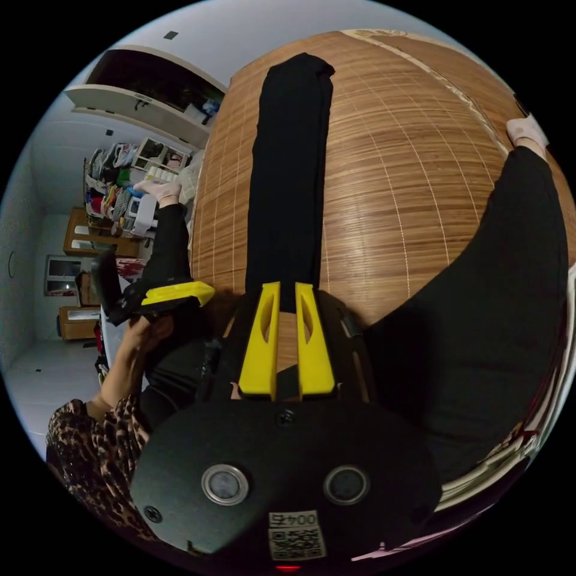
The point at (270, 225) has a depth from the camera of 30.4 centimetres.
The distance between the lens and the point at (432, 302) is 17.7 centimetres.
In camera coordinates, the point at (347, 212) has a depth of 24.0 centimetres.
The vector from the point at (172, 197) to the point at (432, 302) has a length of 91.8 centimetres.
